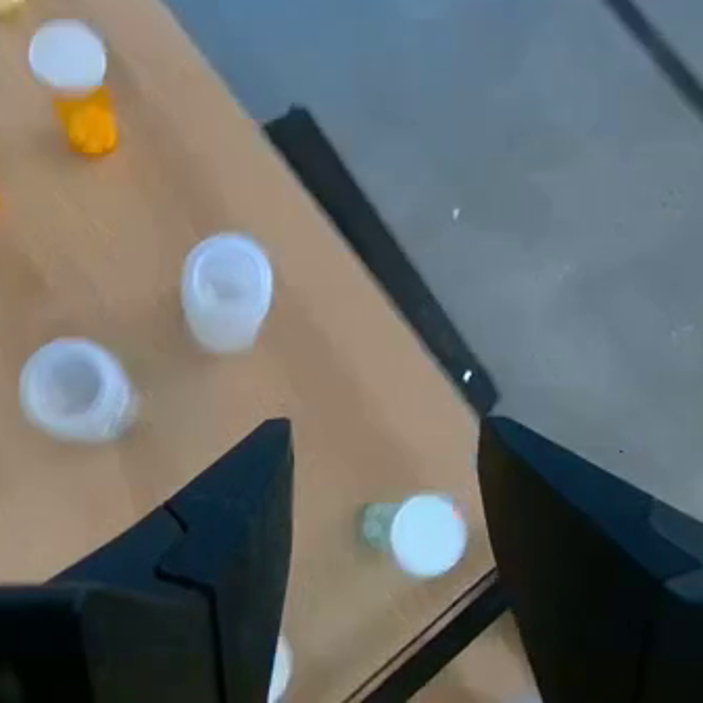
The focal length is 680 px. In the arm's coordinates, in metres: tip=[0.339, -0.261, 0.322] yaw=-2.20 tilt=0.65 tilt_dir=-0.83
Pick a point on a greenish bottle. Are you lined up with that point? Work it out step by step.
Greenish bottle: at (414, 532)
Going straight down, the gripper lands at: (291, 488)
Gap right in the image: about 0.036 m
Gap up in the image: about -0.017 m
Image right, in the arm's axes = (cos(yaw), sin(yaw)) = (cos(-2.20), sin(-2.20)) = (-0.589, -0.808)
Image up, in the arm's axes = (-sin(yaw), cos(yaw)) = (0.808, -0.589)
Move = gap right * image right + gap up * image up = 0.036 * (-0.589, -0.808) + (-0.017) * (0.808, -0.589) = (-0.035, -0.019) m
Goal = tip + move = (0.339, -0.261) + (-0.035, -0.019) = (0.304, -0.280) m
Length of the move = sqrt((-0.035)^2 + (-0.019)^2) = 0.040 m
Lined up (within 0.02 m)? 0.040 >= 0.02, so no
